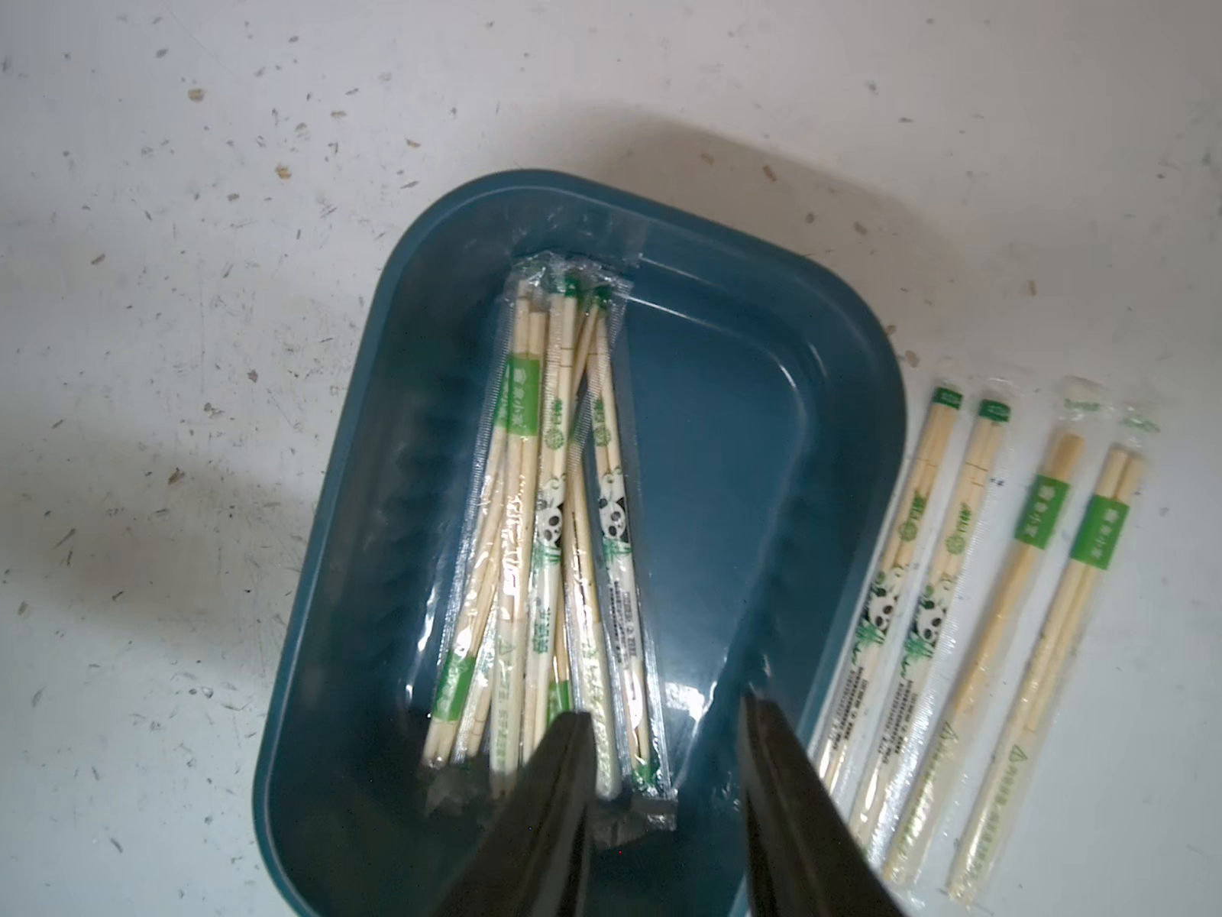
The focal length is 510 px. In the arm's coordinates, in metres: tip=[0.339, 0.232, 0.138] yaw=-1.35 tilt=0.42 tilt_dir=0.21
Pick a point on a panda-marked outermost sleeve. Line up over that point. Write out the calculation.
Panda-marked outermost sleeve: at (614, 520)
Where the gripper would land: (658, 562)
Error right in the image ≈ -0.020 m
Error up in the image ≈ 0.018 m
Image right, in the arm's axes = (cos(yaw), sin(yaw)) = (cos(-1.35), sin(-1.35)) = (0.219, -0.976)
Image up, in the arm's axes = (-sin(yaw), cos(yaw)) = (0.976, 0.219)
Move = error right × image right + error up × image up = -0.020 × (0.219, -0.976) + 0.018 × (0.976, 0.219) = (0.013, 0.023) m
New position = tip + move = (0.339, 0.232) + (0.013, 0.023) = (0.352, 0.255) m
Distance to move = √(0.013² + 0.023²) = 0.026 m
Lined up to begin with (within 0.02 m)? 0.026 ≥ 0.02, so no
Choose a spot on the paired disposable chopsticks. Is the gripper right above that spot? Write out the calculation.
Paired disposable chopsticks: at (541, 515)
Where the gripper would land: (658, 562)
Error right in the image ≈ -0.048 m
Error up in the image ≈ 0.021 m
Image right, in the arm's axes = (cos(yaw), sin(yaw)) = (cos(-1.35), sin(-1.35)) = (0.219, -0.976)
Image up, in the arm's axes = (-sin(yaw), cos(yaw)) = (0.976, 0.219)
Move = error right × image right + error up × image up = -0.048 × (0.219, -0.976) + 0.021 × (0.976, 0.219) = (0.010, 0.051) m
New position = tip + move = (0.339, 0.232) + (0.010, 0.051) = (0.349, 0.283) m
Distance to move = √(0.010² + 0.051²) = 0.052 m
Lined up (within 0.02 m)? 0.052 ≥ 0.02, so no
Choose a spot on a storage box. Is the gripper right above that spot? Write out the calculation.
Storage box: at (708, 477)
Where the gripper would land: (658, 562)
Error right in the image ≈ 0.020 m
Error up in the image ≈ 0.034 m
Image right, in the arm's axes = (cos(yaw), sin(yaw)) = (cos(-1.35), sin(-1.35)) = (0.219, -0.976)
Image up, in the arm's axes = (-sin(yaw), cos(yaw)) = (0.976, 0.219)
Move = error right × image right + error up × image up = 0.020 × (0.219, -0.976) + 0.034 × (0.976, 0.219) = (0.038, -0.012) m
New position = tip + move = (0.339, 0.232) + (0.038, -0.012) = (0.377, 0.220) m
Distance to move = √(0.038² + (-0.012)²) = 0.040 m
Lined up (within 0.02 m)? 0.040 ≥ 0.02, so no
